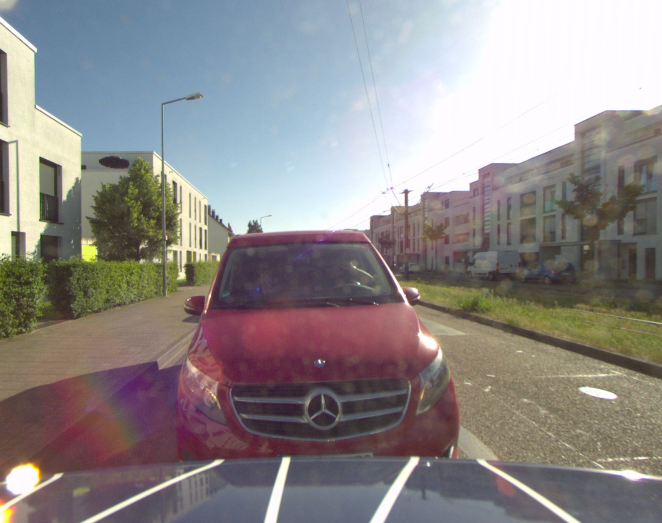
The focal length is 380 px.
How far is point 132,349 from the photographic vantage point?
21.8ft

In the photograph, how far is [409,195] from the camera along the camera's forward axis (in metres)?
31.0

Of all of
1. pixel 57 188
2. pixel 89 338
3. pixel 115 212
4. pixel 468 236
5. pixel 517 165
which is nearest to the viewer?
pixel 89 338

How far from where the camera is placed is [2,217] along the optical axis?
10.9 meters

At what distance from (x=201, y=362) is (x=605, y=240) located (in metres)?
33.1

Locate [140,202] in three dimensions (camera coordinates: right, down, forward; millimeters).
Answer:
(-8738, -2679, 16298)

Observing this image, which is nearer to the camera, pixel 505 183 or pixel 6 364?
pixel 6 364

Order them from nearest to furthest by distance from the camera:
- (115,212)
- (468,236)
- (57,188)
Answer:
(57,188)
(115,212)
(468,236)

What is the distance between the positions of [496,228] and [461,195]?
15.3 metres

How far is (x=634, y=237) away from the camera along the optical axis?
30.3 metres

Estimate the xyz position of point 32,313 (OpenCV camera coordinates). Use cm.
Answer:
(-602, 103, 690)

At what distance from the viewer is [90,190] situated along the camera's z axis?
2134cm

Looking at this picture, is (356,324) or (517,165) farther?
(517,165)

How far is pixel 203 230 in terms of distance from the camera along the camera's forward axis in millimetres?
41018

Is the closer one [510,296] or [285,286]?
[285,286]

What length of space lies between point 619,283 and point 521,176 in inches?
921

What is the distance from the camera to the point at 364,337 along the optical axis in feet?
9.00

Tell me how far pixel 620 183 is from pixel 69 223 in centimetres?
3658

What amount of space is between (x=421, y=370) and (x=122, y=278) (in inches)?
466

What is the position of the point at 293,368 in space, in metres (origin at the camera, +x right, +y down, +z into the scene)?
(-0.25, 0.65, 2.28)

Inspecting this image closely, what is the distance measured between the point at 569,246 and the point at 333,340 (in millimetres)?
39422

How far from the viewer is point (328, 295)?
411 centimetres

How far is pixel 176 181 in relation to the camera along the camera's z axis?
30.2m
